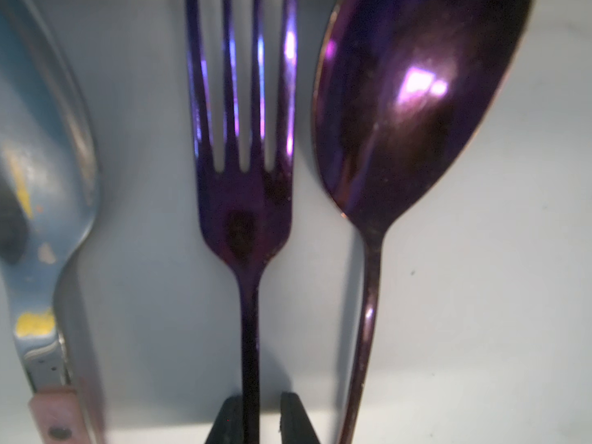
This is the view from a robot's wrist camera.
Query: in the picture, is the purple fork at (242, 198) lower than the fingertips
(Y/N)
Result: N
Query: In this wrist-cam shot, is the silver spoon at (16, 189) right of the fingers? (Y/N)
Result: N
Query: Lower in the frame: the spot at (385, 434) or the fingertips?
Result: the spot at (385, 434)
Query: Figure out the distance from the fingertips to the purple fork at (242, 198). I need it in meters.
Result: 0.064
